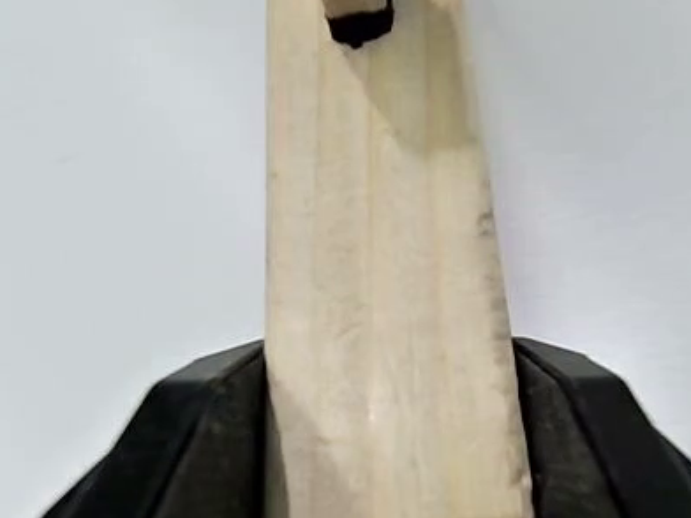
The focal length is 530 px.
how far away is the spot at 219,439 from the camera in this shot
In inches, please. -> 2.8in
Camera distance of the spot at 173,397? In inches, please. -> 2.8in
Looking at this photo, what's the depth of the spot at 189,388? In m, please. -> 0.073m
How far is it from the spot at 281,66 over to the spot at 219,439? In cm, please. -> 7.7cm
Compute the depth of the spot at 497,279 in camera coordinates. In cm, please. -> 8.7cm
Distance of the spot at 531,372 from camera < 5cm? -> no
